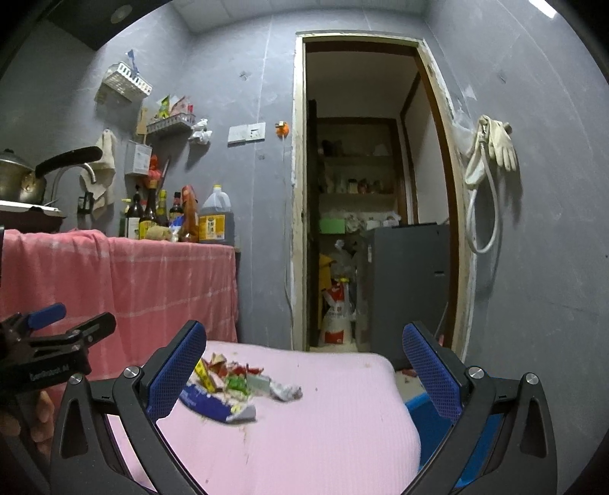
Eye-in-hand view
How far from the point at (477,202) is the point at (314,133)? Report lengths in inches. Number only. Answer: 55.9
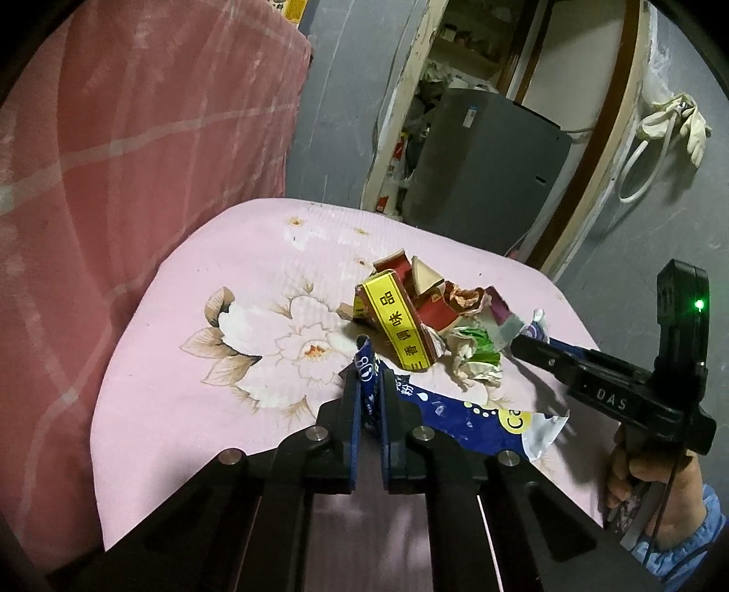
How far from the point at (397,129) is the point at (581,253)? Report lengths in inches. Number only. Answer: 30.7
